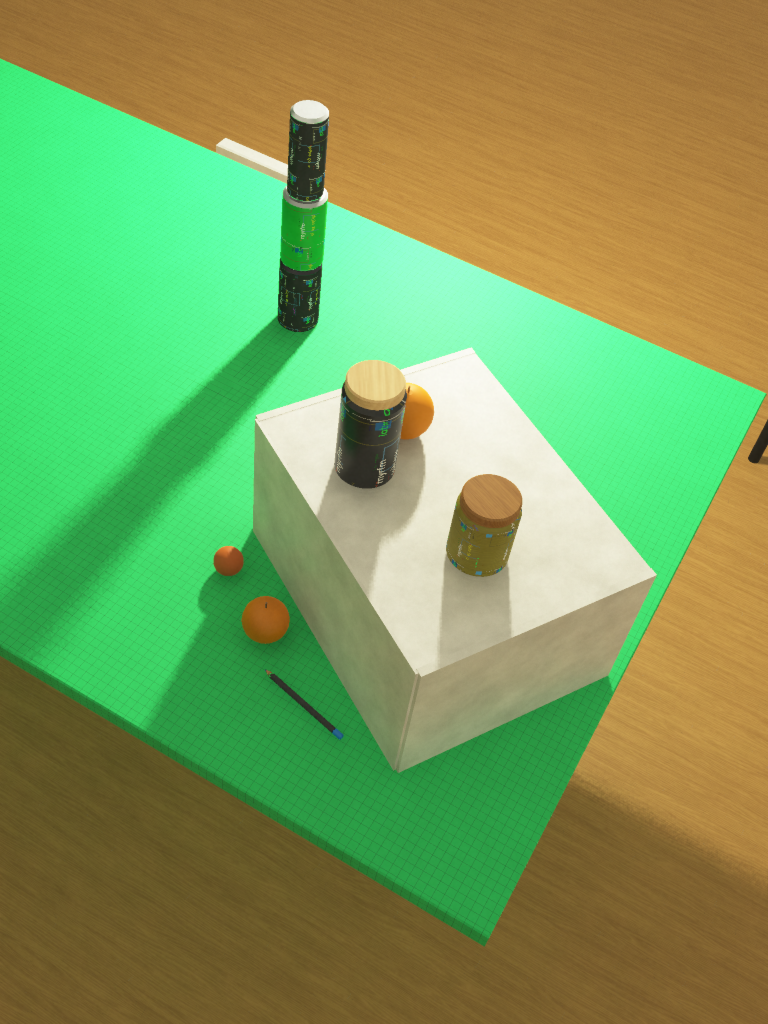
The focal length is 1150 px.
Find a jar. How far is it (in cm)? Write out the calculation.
Location: (370, 423)
Opposite edges: (339, 419), (401, 429)
Apparent size = √((401 − 339)² + (429 − 419)²) = 63 px
True size ≈ 7.0 cm
Depth = focal length × true size / apparent size = 1150 × 7.0 / 63 = 127.8 cm
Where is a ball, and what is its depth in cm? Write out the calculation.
Location: (228, 561)
Opposite edges: (217, 571), (238, 550)
Apparent size = √((238 − 217)² + (571 − 550)²) = 30 px
True size ≈ 3.9 cm
Depth = focal length × true size / apparent size = 1150 × 3.9 / 30 = 149.5 cm
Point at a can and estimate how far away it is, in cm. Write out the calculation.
Location: (303, 232)
Opposite edges: (281, 228), (325, 229)
Apparent size = √((325 − 281)² + (229 − 228)²) = 44 px
True size ≈ 6.5 cm
Depth = focal length × true size / apparent size = 1150 × 6.5 / 44 = 169.9 cm
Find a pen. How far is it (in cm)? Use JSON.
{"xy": [305, 705], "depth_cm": 140.0}
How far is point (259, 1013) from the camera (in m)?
1.911
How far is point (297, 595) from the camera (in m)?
1.482
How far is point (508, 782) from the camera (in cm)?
137.0
